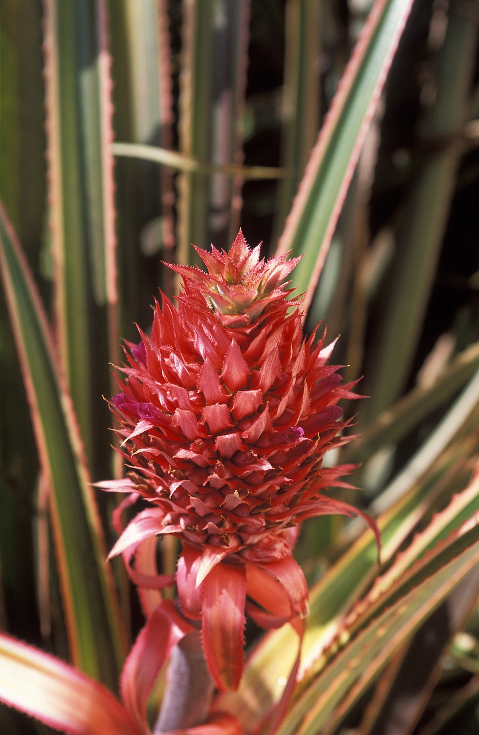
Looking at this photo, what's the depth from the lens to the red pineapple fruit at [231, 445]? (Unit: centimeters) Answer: 29.9 cm
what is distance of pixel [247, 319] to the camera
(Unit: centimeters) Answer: 29.9 cm
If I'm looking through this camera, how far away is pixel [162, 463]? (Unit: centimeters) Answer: 30.7 cm
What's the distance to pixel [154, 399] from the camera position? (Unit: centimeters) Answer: 31.1 cm
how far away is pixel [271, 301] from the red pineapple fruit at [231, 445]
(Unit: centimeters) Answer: 5.0 cm
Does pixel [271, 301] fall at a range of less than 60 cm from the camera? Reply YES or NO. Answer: YES
